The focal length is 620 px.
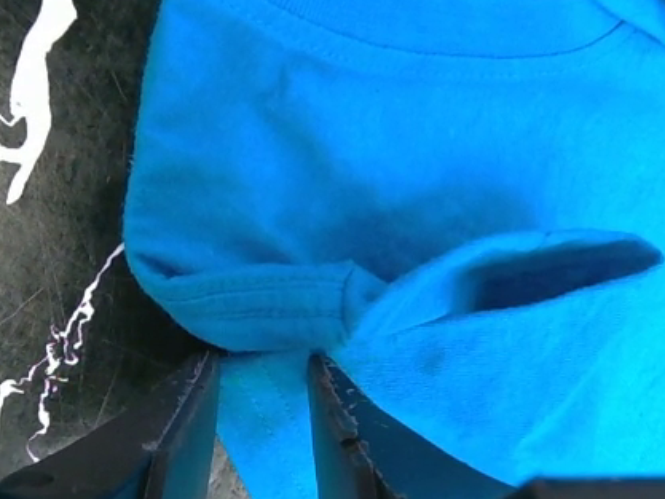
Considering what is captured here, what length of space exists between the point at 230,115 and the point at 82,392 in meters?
0.073

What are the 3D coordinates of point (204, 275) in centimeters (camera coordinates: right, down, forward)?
(-2.7, 0.5, 13.1)

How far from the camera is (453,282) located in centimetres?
15.0

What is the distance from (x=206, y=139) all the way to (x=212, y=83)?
0.012 m

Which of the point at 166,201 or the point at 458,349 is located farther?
the point at 458,349

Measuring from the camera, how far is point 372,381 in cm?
15.8

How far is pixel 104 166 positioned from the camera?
132mm

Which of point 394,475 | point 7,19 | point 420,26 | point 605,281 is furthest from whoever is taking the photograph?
point 605,281

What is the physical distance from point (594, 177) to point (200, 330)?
112 mm

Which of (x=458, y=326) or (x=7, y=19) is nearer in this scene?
(x=7, y=19)

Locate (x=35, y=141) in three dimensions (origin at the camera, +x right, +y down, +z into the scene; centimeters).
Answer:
(-6.2, -2.3, 12.6)

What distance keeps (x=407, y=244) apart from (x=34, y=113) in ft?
0.299

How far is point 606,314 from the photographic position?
0.572ft

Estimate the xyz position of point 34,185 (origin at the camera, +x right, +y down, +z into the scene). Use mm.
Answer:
(-63, -14, 127)

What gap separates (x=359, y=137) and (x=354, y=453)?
8.2cm

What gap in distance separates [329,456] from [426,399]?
73mm

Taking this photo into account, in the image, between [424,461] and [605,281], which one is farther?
[605,281]

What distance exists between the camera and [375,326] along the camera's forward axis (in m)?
0.146

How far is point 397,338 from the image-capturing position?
0.154 metres

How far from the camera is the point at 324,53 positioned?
137 mm

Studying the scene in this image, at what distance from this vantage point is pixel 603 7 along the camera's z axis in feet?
0.504

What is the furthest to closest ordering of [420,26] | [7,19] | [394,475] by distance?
[420,26]
[7,19]
[394,475]

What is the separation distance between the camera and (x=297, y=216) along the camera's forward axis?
0.147 m
